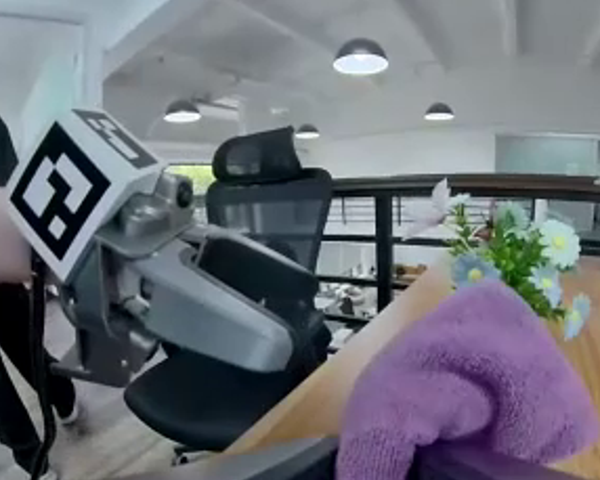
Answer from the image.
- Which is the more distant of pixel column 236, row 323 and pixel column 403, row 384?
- pixel column 236, row 323
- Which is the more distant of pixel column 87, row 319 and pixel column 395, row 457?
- pixel column 87, row 319
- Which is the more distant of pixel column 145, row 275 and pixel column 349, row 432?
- pixel column 145, row 275
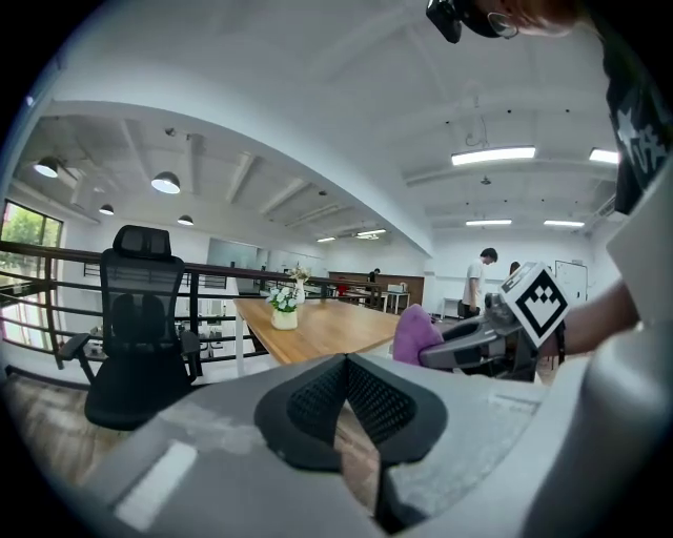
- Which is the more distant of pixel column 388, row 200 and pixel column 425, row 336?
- pixel column 388, row 200
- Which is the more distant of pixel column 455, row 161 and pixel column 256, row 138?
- pixel column 455, row 161
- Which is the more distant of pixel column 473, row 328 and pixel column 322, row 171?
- pixel column 322, row 171
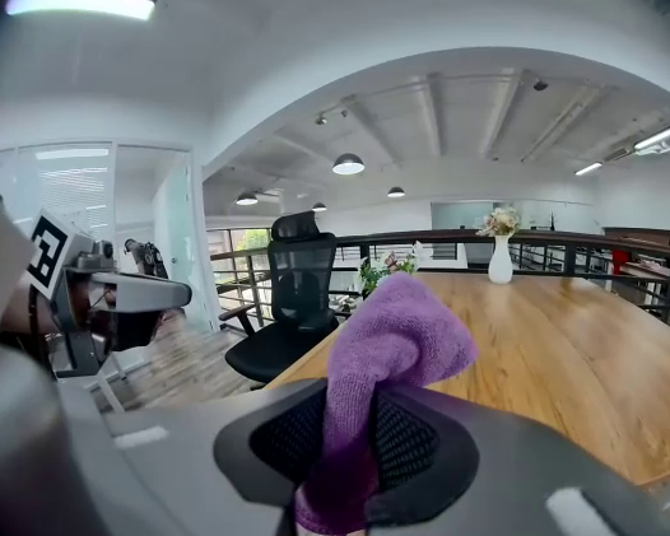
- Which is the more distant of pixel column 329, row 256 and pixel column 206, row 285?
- pixel column 206, row 285
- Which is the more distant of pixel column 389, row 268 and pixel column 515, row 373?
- pixel column 389, row 268
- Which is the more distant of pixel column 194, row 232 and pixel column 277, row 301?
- pixel column 194, row 232
